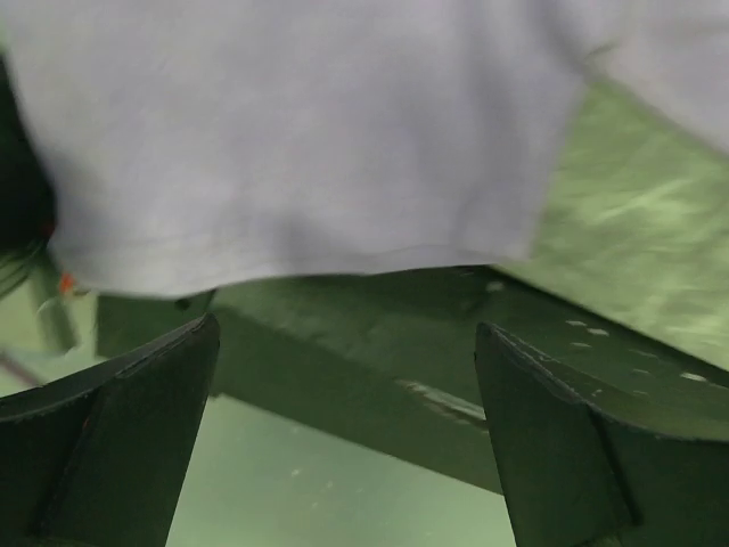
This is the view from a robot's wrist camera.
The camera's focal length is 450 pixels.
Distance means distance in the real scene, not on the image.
Operator: How far off is pixel x=23, y=438 from pixel x=277, y=408? No need to be exact.
Robot: approx. 178 mm
Operator: From the camera, how far is pixel x=682, y=378? No need to be exact.
Robot: approx. 201 mm
Operator: Is pixel x=286, y=308 more than 300 mm from where the picture was taken? Write 1 for yes and 0 for no.
Robot: 0
Operator: In three-dimensional space, how far apart are pixel x=595, y=212 and pixel x=574, y=292? No need to be exact.
Robot: approx. 36 mm
